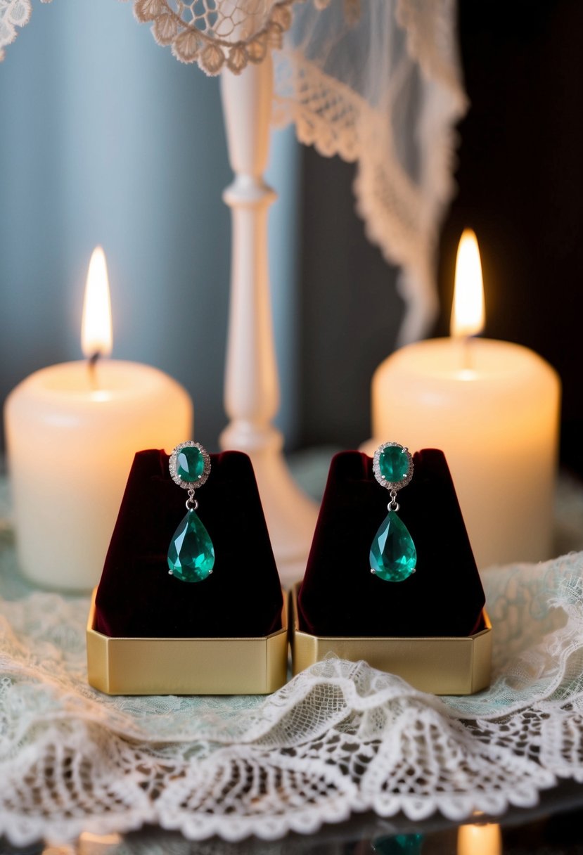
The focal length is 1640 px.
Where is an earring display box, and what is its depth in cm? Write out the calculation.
Pixel: (190, 612)
Edge pixels: (182, 693), (209, 455)
Apparent span = √((209 − 182)² + (693 − 455)²) = 240 px
Physical span ≈ 6.3 cm
Depth = focal length × physical span ÷ apparent span = 1640 × 6.3 ÷ 240 = 43.0 cm
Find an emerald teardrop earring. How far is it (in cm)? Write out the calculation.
Pixel: (393, 529)
Edge pixels: (392, 442), (393, 581)
Apparent span = √((393 − 392)² + (581 − 442)²) = 139 px
Physical span ≈ 3.6 cm
Depth = focal length × physical span ÷ apparent span = 1640 × 3.6 ÷ 139 = 42.5 cm
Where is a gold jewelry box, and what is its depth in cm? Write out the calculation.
Pixel: (187, 663)
Edge pixels: (88, 663), (286, 663)
Apparent span = 286 − 88 = 198 px
Physical span ≈ 5.3 cm
Depth = focal length × physical span ÷ apparent span = 1640 × 5.3 ÷ 198 = 43.9 cm
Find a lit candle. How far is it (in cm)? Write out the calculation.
Pixel: (479, 425)
Edge pixels: (464, 233), (528, 558)
Apparent span = √((528 − 464)² + (558 − 233)²) = 331 px
Physical span ≈ 10.4 cm
Depth = focal length × physical span ÷ apparent span = 1640 × 10.4 ÷ 331 = 51.5 cm
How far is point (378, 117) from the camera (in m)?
0.55
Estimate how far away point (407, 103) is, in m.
0.59
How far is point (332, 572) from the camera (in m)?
0.43
